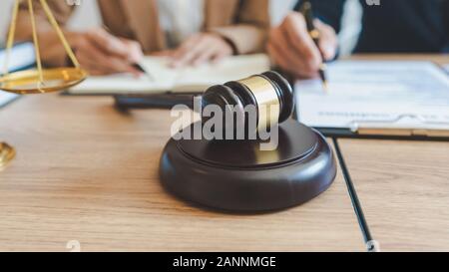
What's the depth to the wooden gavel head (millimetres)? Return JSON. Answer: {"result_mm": 387}
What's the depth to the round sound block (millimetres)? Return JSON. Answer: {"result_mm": 369}
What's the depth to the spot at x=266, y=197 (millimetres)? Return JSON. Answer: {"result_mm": 366}
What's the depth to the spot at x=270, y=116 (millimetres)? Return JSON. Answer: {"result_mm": 392}
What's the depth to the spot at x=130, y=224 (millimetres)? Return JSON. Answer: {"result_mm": 366}
